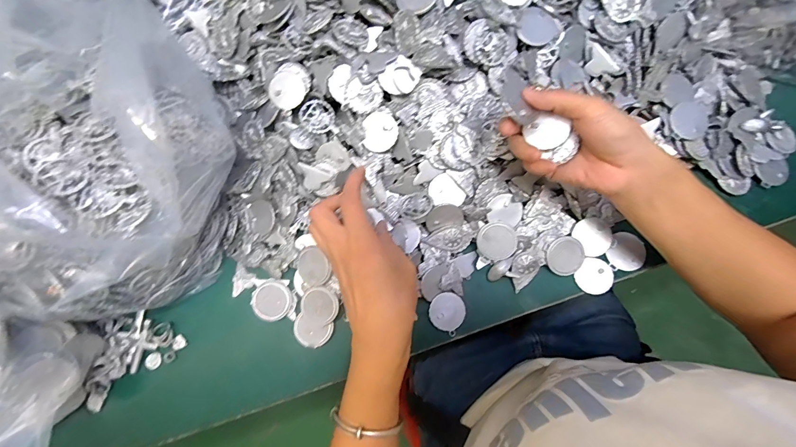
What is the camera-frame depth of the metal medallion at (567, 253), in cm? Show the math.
Edges: (565, 236), (565, 276)
Actual span across the view ≈ 4.2 cm
Span in pixels = 276 - 236 = 40 px
Focal length ≈ 360 px
Depth = focal length · actual span / span in pixels = 360 · 4.2 / 40 = 37.8 cm
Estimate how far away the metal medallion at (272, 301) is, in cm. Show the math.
Edges: (250, 302), (293, 302)
Actual span across the view ≈ 4.5 cm
Span in pixels = 293 - 250 = 43 px
Depth = focal length · actual span / span in pixels = 360 · 4.5 / 43 = 37.7 cm
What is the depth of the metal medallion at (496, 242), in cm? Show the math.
Edges: (475, 241), (518, 241)
Actual span across the view ≈ 4.4 cm
Span in pixels = 518 - 475 = 43 px
Depth = focal length · actual span / span in pixels = 360 · 4.4 / 43 = 36.8 cm
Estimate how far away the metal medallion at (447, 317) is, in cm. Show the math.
Edges: (457, 294), (437, 328)
Actual span across the view ≈ 4.0 cm
Span in pixels = √((457 - 437)² + (328 - 294)²) = 39 px
Depth = focal length · actual span / span in pixels = 360 · 4.0 / 39 = 36.9 cm
